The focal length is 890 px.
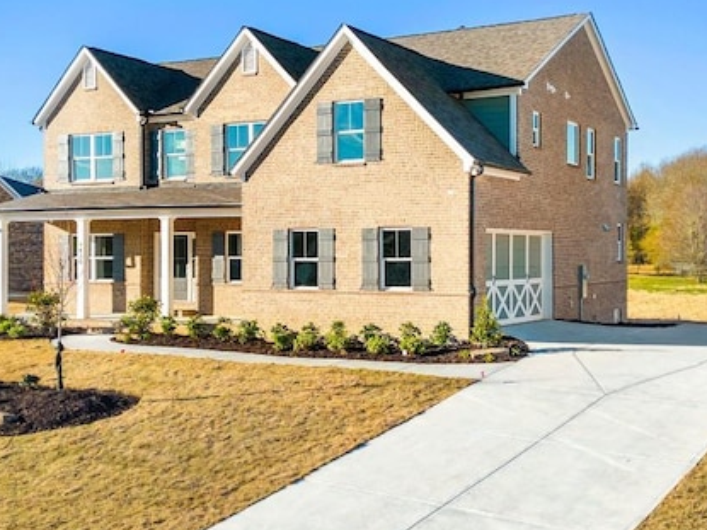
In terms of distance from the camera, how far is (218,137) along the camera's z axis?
85.7 feet

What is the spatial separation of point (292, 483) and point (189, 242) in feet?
54.1

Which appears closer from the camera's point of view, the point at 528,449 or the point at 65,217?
the point at 528,449

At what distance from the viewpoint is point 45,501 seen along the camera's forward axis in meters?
11.6

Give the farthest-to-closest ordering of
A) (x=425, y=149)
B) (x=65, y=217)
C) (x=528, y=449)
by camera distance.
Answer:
1. (x=65, y=217)
2. (x=425, y=149)
3. (x=528, y=449)

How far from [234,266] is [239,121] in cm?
422

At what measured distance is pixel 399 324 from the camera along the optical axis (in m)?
20.0

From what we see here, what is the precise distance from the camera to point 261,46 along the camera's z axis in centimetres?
2512

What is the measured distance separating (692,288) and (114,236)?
4248cm

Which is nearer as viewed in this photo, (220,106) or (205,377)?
(205,377)

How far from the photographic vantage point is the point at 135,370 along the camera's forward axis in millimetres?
17767

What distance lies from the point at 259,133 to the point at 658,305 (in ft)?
98.0

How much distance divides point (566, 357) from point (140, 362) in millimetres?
8670

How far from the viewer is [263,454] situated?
1248 cm

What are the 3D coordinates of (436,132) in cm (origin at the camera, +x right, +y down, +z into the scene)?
(183, -292, 1947)

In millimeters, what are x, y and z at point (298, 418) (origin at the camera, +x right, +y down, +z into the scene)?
(-843, 2367, 13786)

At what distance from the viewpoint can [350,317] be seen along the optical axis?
20.6m

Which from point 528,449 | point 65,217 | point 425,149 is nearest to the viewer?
point 528,449

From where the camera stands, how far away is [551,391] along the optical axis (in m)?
14.7

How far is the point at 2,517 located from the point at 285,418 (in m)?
4.34

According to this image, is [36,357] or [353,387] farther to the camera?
[36,357]

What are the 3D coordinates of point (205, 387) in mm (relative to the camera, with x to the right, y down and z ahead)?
(-2665, 2202, 16009)

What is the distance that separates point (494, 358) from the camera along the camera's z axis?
679 inches
